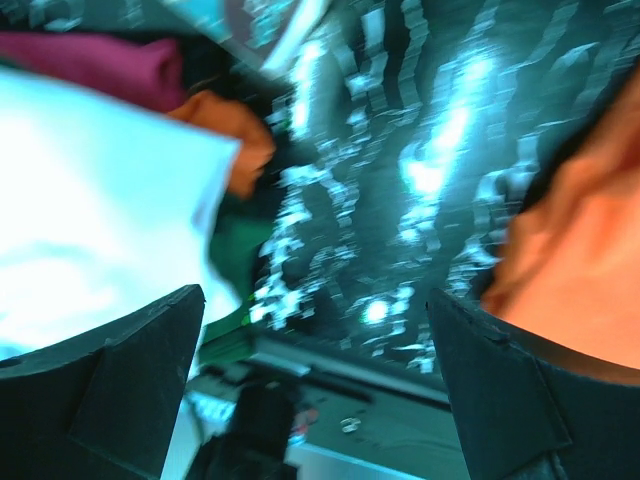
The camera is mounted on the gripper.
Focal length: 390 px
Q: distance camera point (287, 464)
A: approx. 30 centimeters
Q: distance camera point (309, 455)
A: approx. 45 centimeters
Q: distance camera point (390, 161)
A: approx. 25 centimeters
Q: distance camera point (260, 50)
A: approx. 20 centimeters
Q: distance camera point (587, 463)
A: approx. 6 centimeters
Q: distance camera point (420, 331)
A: approx. 33 centimeters
